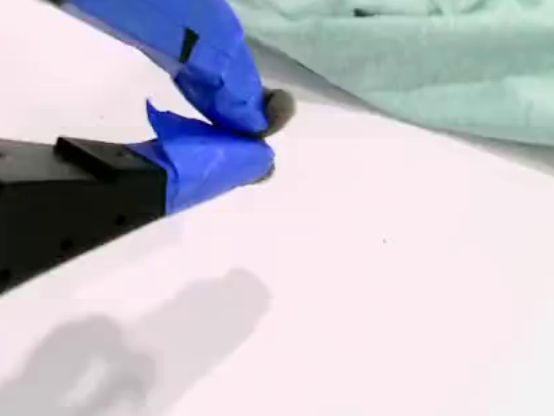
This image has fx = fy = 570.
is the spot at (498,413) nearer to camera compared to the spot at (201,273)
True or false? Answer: true
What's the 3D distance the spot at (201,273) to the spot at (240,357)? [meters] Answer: Somewhere around 0.03 meters.
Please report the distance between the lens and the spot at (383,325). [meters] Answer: Approximately 0.17 meters.
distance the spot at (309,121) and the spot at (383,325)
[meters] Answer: Straight line: 0.09 meters.
